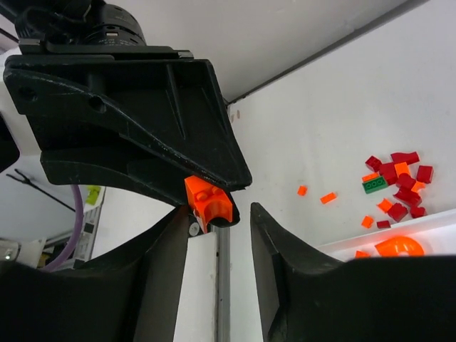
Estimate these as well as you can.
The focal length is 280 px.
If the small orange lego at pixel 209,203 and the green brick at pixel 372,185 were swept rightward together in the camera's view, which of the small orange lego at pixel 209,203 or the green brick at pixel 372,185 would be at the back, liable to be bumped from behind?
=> the small orange lego
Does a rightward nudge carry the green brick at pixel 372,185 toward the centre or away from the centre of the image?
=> away from the centre
